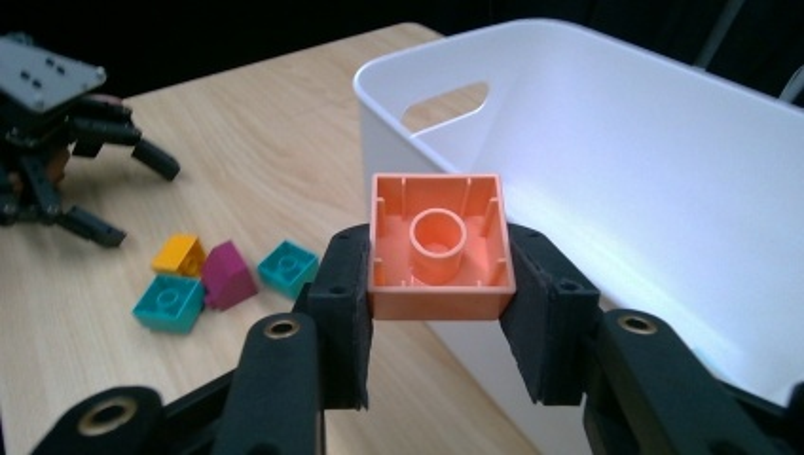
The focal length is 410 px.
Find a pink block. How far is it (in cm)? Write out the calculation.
Pixel: (226, 279)
Opposite edges: (210, 253), (236, 304)
Size in pixels = √((236 − 210)² + (304 − 253)²) = 57 px
True size ≈ 4.0 cm
Depth = focal length × true size ÷ size in pixels = 410 × 4.0 ÷ 57 = 28.8 cm
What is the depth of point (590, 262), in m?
0.324
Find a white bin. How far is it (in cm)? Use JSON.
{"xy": [643, 154], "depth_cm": 28.0}
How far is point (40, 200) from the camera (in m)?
0.286
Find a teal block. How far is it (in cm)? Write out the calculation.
Pixel: (169, 308)
Opposite edges: (165, 331), (172, 275)
Size in pixels = √((172 − 165)² + (331 − 275)²) = 56 px
True size ≈ 3.8 cm
Depth = focal length × true size ÷ size in pixels = 410 × 3.8 ÷ 56 = 27.8 cm
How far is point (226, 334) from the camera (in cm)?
27.7
